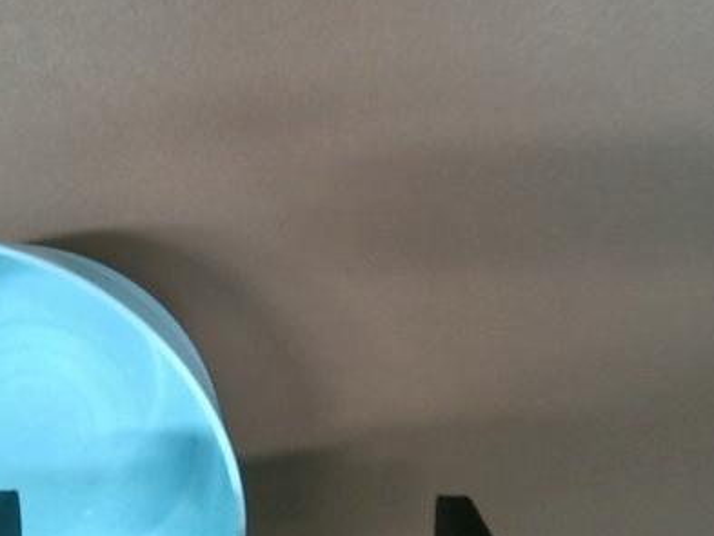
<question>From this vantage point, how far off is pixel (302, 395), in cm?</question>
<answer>18</answer>
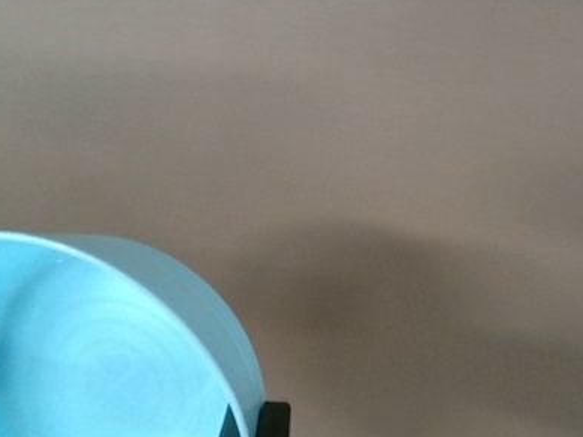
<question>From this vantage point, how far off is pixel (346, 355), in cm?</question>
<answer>28</answer>
